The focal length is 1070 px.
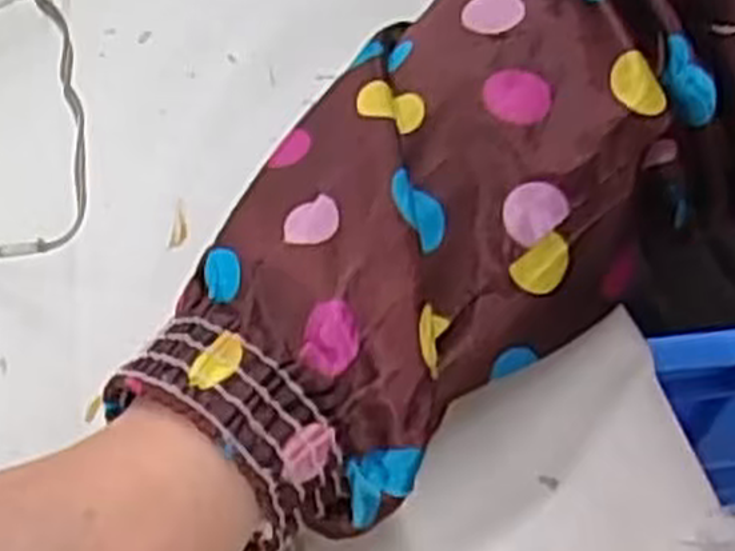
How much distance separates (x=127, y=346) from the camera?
1.034 feet

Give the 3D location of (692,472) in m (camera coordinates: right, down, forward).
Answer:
(0.081, 0.049, 0.296)

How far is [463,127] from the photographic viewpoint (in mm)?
287

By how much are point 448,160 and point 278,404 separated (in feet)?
0.27

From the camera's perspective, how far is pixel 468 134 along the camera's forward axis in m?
0.29

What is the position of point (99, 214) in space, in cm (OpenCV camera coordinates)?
(-9.0, -2.0, 34.8)

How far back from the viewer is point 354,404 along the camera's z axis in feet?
0.82

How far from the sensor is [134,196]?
0.35 m

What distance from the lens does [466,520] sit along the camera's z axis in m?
0.29

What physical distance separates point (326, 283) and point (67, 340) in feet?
0.33

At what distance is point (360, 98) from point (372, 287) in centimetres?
6.0

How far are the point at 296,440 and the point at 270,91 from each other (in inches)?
7.11

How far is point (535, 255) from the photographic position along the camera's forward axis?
28.6 cm

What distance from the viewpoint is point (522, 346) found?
0.955 ft

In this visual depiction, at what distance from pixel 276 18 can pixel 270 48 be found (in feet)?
0.08

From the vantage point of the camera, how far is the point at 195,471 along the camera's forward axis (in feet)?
0.76

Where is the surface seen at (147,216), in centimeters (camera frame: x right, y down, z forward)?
(-7.4, -1.9, 34.9)

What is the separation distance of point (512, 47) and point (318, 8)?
153 millimetres

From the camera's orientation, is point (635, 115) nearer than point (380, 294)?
No
